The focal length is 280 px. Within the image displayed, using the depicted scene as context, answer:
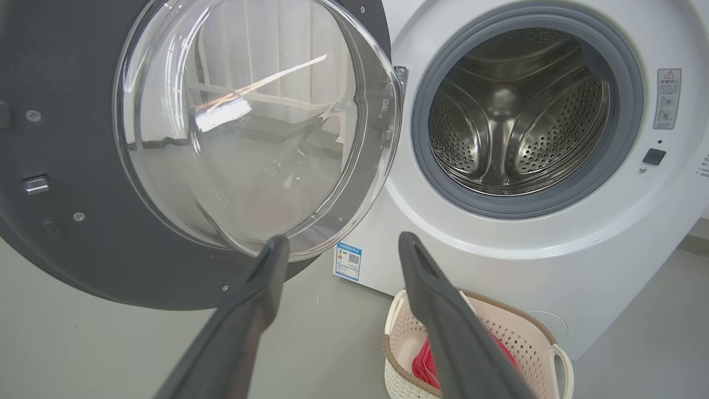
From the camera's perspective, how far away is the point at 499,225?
1.765 feet

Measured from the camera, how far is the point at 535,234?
1.679 ft

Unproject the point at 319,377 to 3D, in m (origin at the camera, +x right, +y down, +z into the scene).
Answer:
(-0.066, 0.333, 0.494)

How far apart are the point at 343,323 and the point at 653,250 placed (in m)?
0.570

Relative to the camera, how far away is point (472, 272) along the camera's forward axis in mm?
586

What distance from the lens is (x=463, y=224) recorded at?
567 mm

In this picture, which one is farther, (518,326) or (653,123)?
(518,326)

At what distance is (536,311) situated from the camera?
0.548m

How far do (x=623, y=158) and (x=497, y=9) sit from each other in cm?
29.5

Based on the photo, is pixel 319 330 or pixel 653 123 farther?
pixel 319 330

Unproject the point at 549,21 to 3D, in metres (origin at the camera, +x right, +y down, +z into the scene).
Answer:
(0.273, -0.249, 0.380)

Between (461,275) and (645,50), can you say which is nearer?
(645,50)

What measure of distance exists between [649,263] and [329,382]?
579 millimetres

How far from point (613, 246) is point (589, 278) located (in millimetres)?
74

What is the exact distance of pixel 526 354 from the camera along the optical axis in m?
0.522

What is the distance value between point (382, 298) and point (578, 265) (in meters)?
0.405

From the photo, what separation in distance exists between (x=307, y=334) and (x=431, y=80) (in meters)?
0.542

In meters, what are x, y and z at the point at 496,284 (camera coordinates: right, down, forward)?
(0.303, 0.180, 0.574)

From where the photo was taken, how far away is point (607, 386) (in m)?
0.549

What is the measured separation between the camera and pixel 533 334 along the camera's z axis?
0.519 meters

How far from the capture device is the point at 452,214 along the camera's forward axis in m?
0.572
